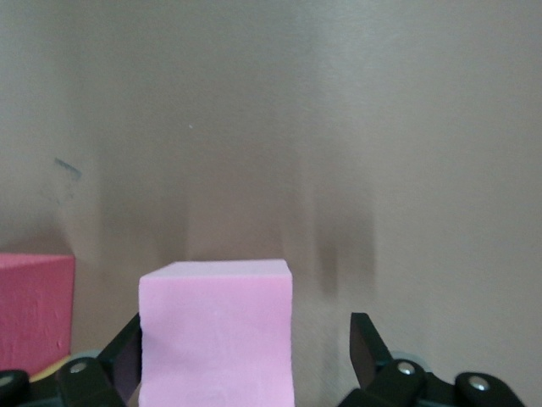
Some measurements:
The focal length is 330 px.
> A tray lid slides in from the camera's right side. Which is hidden last: the red block @ x=33, y=315 or the pink block @ x=216, y=331?
the red block
> The arm must reach the pink block @ x=216, y=331, starting from the red block @ x=33, y=315; which direction across the image is that, right or left?
right
